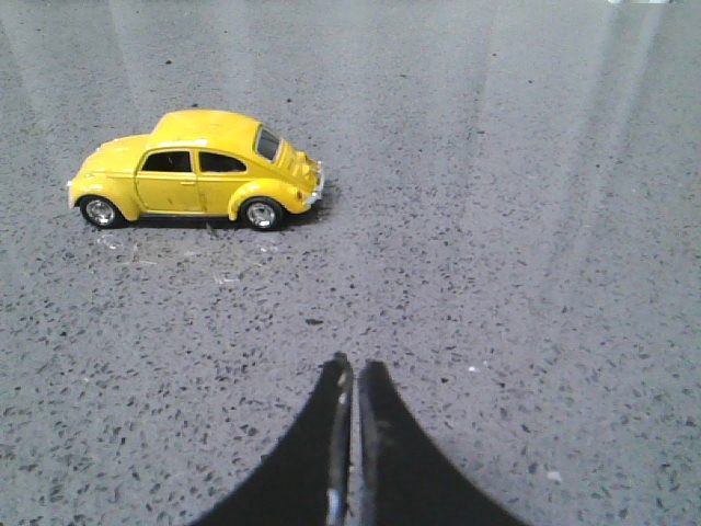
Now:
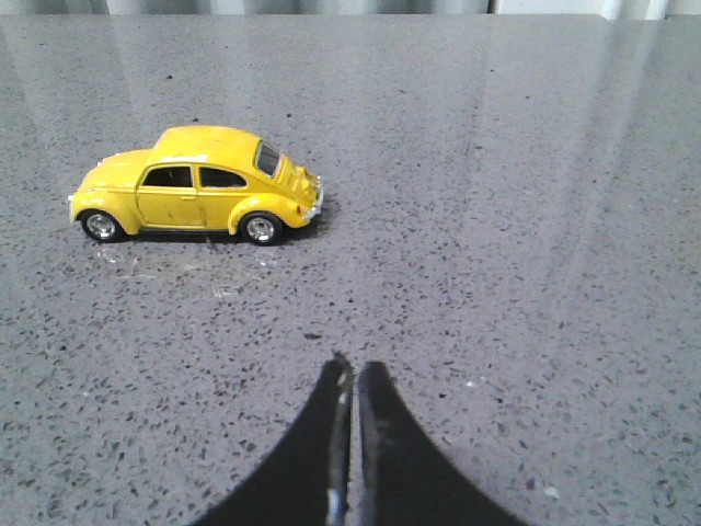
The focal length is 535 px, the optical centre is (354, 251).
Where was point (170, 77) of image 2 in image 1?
[169, 62]
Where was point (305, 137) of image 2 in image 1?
[305, 122]
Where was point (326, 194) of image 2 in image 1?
[327, 179]
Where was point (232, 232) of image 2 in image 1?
[233, 218]
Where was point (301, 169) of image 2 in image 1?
[302, 154]
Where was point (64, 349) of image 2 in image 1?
[64, 334]
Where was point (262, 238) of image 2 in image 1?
[262, 224]
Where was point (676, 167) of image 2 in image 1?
[680, 151]
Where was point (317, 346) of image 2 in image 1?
[318, 332]
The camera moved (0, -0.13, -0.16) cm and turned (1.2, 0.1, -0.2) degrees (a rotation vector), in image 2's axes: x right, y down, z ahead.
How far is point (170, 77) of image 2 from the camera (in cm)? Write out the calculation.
In image 1: (169, 62)
Lens distortion: small
Without the rotation = (169, 62) rotated by (-1.2, -0.1, 0.2) degrees = (170, 74)
Shift in y = 74 - 77 = -3 px, too small to triangulate
Depth ~ 42.2 cm
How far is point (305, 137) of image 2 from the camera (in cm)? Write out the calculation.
In image 1: (305, 122)
Lens distortion: small
Without the rotation = (305, 122) rotated by (-1.2, -0.1, 0.2) degrees = (305, 134)
Shift in y = 134 - 137 = -3 px, too small to triangulate
Depth ~ 33.3 cm
